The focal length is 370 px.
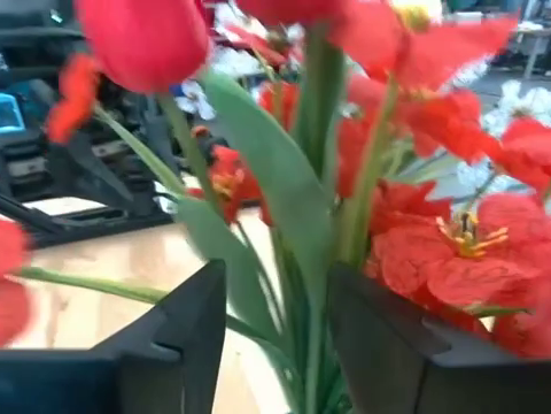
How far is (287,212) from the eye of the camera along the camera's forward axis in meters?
0.11

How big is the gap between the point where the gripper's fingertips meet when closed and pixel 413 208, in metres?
0.04

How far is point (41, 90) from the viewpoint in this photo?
0.34 meters

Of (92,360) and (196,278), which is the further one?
(196,278)

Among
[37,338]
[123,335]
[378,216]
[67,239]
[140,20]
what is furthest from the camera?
[67,239]

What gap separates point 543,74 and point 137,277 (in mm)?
6537

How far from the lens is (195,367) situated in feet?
0.22

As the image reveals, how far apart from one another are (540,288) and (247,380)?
0.32m

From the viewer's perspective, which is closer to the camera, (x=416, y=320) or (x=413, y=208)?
(x=416, y=320)

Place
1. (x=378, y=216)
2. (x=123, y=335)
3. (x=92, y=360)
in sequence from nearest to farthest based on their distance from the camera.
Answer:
(x=92, y=360), (x=123, y=335), (x=378, y=216)

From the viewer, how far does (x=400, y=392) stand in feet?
0.22

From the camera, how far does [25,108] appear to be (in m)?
2.11

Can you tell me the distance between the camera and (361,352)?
0.270ft

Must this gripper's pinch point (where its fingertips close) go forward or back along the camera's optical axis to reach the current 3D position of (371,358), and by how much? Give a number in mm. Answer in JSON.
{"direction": "back", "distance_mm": 32}

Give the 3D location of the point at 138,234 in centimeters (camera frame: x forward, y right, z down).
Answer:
(59.7, -22.8, 4.5)

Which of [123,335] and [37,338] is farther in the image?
[37,338]

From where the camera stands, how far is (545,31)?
514.7 cm

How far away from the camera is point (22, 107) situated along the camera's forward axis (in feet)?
6.87

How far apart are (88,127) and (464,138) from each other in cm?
30.5

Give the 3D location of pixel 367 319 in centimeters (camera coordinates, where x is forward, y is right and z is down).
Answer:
(7.9, 1.9, 2.3)

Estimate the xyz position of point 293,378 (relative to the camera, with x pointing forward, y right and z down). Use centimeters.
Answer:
(13.7, 0.6, 6.3)

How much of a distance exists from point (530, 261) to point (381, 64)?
6.4cm

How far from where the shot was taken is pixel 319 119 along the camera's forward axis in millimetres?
103

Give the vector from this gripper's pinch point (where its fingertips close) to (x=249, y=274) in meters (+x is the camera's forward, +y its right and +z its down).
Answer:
(0.017, -0.010, 0.004)

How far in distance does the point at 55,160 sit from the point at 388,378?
0.30 m

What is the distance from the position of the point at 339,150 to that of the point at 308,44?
31 mm

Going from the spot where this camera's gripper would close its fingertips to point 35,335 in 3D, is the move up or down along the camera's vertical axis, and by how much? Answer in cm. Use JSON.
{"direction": "down", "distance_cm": 12.9}
